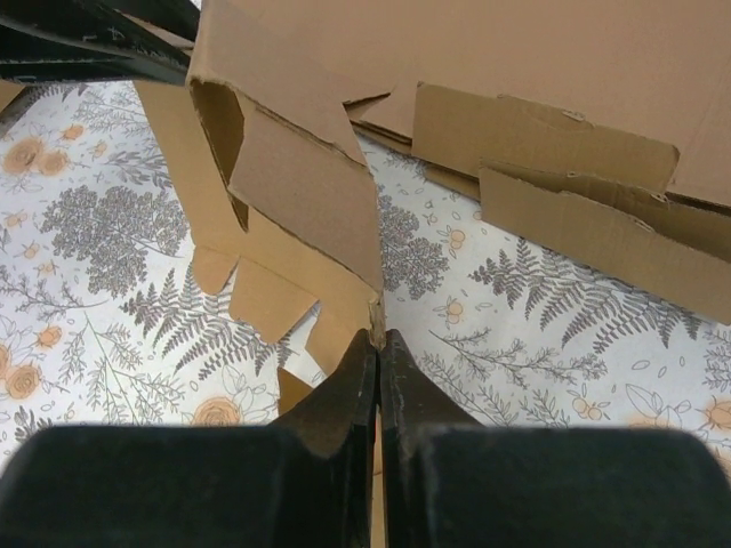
[INFO] pixel 637,380 z distance from camera (meters): 0.317
[INFO] line length pixel 136,315 to pixel 313,363 (meters): 0.159
[INFO] deeper object, pixel 712,35 vs pixel 691,212: pixel 712,35
[INFO] pixel 712,35 to pixel 691,212 straight line (meters): 0.227
[INFO] distance pixel 635,143 to pixel 637,380 (meters): 0.152
[INFO] pixel 136,315 z distance from camera (meters): 0.409
[INFO] closest to lens, pixel 313,363 or pixel 635,143: pixel 635,143
